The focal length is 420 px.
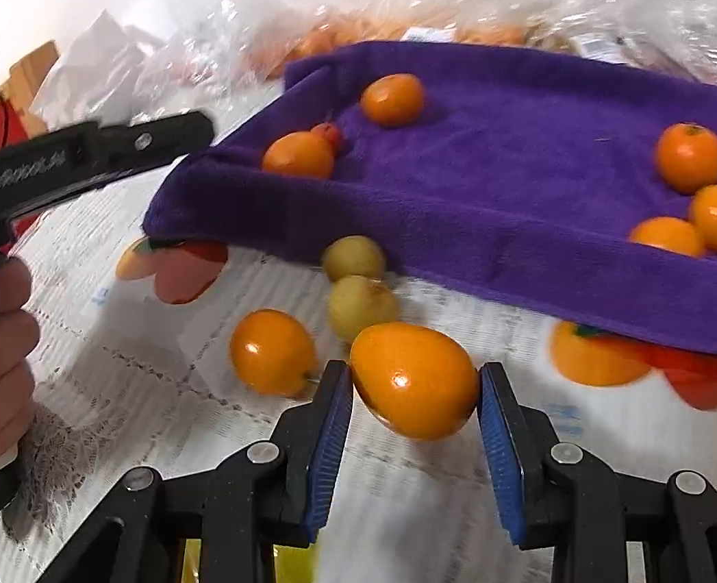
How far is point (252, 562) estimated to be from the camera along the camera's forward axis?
0.05 m

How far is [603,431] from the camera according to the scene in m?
0.12

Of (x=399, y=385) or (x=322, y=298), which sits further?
(x=322, y=298)

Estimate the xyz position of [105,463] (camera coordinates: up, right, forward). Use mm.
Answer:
(-75, -112, 149)

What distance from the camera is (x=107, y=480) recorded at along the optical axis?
14.3 centimetres

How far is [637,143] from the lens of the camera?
0.21m

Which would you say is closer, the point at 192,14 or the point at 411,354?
the point at 411,354

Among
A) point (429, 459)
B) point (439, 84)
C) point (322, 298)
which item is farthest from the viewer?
point (439, 84)

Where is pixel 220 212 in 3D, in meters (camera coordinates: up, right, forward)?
(0.042, -0.077, 0.221)

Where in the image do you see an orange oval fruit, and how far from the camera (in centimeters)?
(413, 379), 11.0 centimeters

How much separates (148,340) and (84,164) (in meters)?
0.11

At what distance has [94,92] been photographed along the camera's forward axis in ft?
1.53

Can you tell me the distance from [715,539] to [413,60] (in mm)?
354

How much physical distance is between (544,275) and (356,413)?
0.09 meters

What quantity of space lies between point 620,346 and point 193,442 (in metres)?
0.17

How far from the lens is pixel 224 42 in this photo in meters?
0.35

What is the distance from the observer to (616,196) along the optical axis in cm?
18.8

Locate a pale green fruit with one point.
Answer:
(353, 257)

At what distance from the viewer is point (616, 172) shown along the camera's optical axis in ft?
0.65
